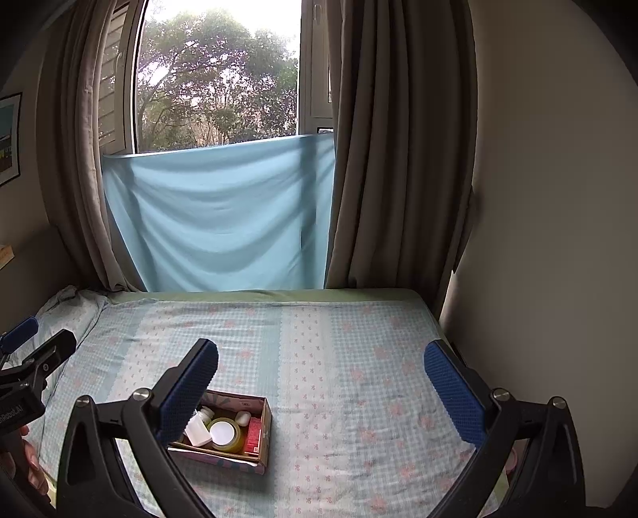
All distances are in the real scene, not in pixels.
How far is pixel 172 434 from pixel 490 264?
958 millimetres

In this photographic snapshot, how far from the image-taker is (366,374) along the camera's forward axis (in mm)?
679

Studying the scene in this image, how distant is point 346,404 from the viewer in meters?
0.599

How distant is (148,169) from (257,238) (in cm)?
67.2

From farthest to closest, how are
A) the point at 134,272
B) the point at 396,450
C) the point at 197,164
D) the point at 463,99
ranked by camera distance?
the point at 134,272 → the point at 197,164 → the point at 463,99 → the point at 396,450

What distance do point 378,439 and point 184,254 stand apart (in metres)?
1.176

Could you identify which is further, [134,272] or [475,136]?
[134,272]

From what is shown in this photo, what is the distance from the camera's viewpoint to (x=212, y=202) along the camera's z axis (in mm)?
1018

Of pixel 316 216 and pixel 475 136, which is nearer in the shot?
pixel 475 136

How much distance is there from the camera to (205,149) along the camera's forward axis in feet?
2.941

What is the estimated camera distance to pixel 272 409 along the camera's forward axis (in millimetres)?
587

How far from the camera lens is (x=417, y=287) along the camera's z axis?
1.076m

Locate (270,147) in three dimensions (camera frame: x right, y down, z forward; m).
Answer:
(-0.202, -0.529, 0.929)

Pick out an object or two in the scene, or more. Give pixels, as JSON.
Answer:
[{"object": "bare wall", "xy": [558, 199]}]

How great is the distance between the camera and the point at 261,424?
46.1 centimetres

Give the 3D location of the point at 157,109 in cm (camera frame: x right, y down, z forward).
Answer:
(-79.2, -79.7, 79.9)

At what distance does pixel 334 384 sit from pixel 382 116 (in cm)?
87.2

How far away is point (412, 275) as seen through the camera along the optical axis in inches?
42.04
